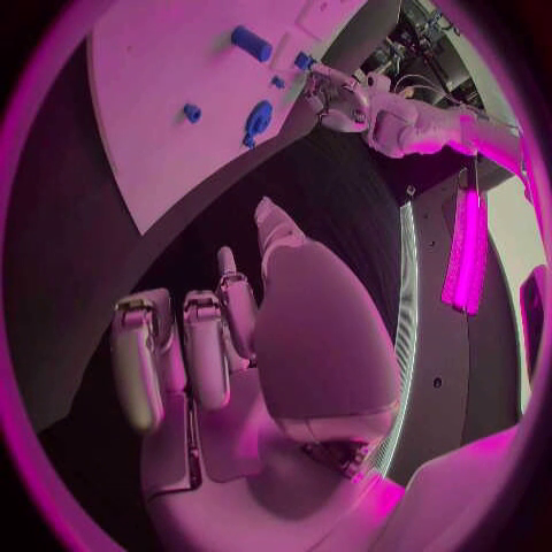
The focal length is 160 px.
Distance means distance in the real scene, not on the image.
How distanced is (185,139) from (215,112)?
4.7 cm

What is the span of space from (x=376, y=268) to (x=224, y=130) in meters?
1.645

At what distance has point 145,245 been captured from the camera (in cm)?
21.1

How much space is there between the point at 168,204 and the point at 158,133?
0.360 feet

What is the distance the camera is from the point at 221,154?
228 mm

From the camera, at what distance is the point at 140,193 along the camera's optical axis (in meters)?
0.132

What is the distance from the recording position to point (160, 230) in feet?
0.776

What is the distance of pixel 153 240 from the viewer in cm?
22.7

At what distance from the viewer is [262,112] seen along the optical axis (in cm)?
20.7

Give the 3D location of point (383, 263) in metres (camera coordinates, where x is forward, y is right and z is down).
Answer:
(1.485, 1.264, -0.102)

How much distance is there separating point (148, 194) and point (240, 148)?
19.2cm

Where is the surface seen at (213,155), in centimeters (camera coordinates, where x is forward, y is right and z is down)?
(21.3, -9.5, -15.5)

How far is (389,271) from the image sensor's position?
158.3cm

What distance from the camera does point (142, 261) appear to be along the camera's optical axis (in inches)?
8.53

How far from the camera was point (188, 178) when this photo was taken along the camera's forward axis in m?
0.199

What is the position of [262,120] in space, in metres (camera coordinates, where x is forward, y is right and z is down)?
(0.220, -0.016, -0.219)
